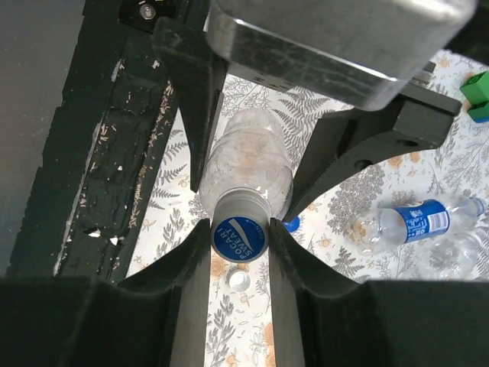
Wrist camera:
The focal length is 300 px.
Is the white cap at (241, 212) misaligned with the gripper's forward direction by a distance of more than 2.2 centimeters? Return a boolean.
False
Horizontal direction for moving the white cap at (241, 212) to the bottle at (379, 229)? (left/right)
Right
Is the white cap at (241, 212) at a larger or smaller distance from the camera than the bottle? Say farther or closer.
Closer
